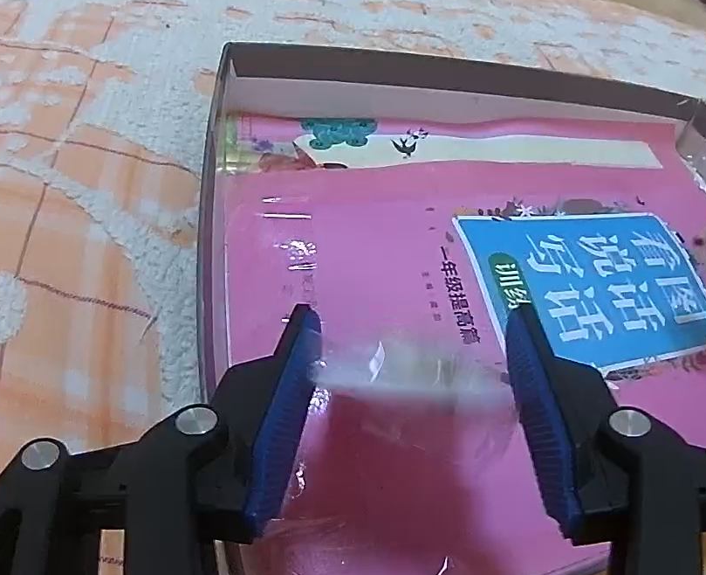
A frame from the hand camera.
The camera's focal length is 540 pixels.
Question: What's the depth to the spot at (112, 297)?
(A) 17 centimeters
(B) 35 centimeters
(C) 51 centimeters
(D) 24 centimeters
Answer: A

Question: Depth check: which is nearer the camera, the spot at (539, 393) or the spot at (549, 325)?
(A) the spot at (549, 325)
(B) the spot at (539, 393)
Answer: B

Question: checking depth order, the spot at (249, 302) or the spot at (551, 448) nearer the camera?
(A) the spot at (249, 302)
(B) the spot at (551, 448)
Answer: B

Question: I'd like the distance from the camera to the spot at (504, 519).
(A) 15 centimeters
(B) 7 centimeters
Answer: A

